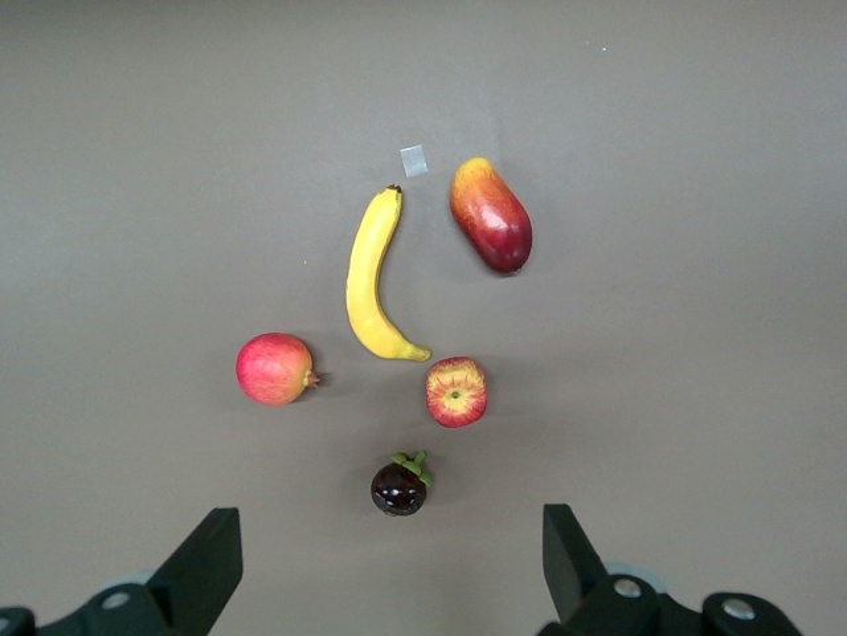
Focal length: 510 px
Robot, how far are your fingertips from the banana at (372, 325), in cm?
It measures 39.4 centimeters.
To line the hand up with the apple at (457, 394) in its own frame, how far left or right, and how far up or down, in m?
It's 0.040 meters to the right and 0.042 meters down.
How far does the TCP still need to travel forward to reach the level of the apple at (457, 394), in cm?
Roughly 36.3 centimeters.
